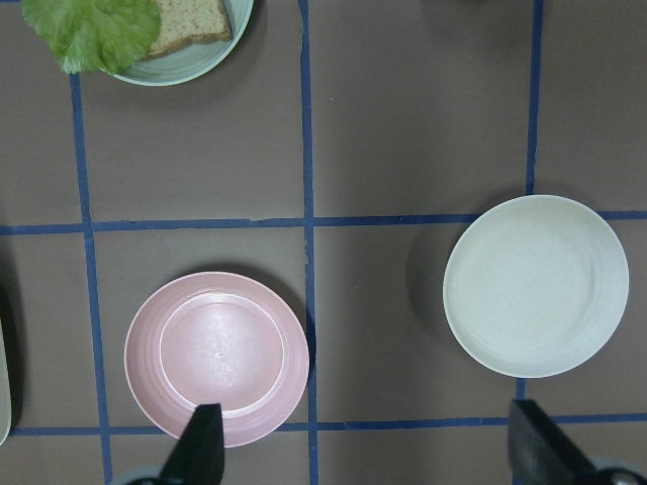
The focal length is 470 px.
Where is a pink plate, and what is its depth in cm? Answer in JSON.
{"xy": [214, 337], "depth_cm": 53.4}
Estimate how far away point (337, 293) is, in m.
0.530
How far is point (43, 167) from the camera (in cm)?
50.7
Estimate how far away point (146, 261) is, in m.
0.523
